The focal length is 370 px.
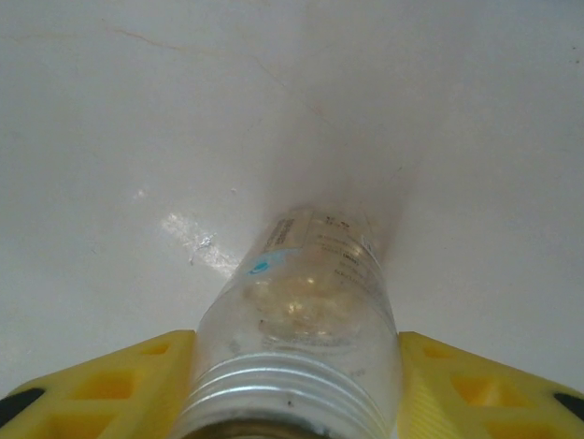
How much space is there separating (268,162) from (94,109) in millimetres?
70

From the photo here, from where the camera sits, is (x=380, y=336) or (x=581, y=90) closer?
(x=380, y=336)

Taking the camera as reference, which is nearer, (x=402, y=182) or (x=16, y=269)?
(x=402, y=182)

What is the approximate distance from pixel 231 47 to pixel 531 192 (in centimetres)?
11.5

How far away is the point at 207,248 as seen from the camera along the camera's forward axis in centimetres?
14.9

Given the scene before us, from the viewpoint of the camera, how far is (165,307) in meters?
0.160

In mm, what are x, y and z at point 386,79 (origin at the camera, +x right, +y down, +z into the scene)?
(31, -47, 122)

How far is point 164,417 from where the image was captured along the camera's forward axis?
68mm

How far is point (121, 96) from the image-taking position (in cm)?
13.6

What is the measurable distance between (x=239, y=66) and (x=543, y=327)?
0.487ft

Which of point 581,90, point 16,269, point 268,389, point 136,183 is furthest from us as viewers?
point 16,269

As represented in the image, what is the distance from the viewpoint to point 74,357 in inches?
6.90

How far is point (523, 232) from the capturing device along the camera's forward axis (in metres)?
0.130

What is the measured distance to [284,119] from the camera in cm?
13.0

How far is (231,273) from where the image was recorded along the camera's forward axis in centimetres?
15.1

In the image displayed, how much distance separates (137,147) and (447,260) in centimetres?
12.5

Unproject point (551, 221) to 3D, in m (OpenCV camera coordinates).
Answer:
(0.091, 0.001, 0.128)
